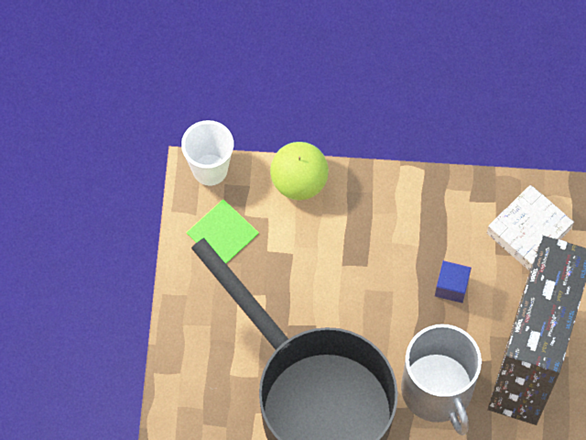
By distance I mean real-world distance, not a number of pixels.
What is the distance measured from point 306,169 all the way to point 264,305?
0.186 metres

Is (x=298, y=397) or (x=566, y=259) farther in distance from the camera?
(x=298, y=397)

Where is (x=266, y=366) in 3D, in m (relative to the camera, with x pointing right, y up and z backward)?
(-0.032, -0.180, -2.234)

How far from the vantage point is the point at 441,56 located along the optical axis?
3.475m

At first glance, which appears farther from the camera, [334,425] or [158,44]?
[158,44]

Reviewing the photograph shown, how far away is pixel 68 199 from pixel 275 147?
1.304ft

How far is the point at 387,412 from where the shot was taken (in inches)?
90.77

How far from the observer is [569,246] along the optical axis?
85.07 inches

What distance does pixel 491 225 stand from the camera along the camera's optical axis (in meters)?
2.379

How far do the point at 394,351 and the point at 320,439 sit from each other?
153 millimetres

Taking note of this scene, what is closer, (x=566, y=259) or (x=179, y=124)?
(x=566, y=259)

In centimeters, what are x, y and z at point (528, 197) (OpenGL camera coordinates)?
(31.1, 3.0, -239.5)

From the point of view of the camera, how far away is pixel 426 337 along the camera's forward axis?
2260 millimetres

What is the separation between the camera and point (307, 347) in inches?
90.52

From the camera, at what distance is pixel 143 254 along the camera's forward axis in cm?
331.8

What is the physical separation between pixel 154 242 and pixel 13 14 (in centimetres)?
55.5

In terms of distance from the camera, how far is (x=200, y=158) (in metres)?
2.442
